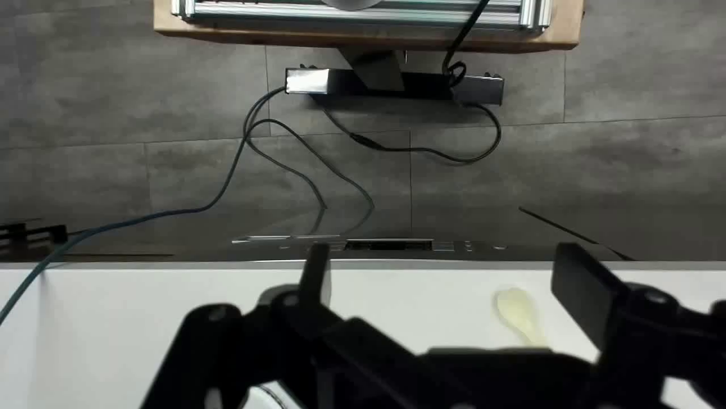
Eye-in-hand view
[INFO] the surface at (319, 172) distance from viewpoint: 136.4 centimeters.
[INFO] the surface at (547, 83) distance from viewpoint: 124.5 centimeters.
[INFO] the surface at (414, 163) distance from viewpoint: 132.6 centimeters.
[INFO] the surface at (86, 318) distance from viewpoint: 55.8 centimeters.
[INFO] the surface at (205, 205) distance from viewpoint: 143.8 centimeters.
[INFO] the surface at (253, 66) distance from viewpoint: 135.1 centimeters.
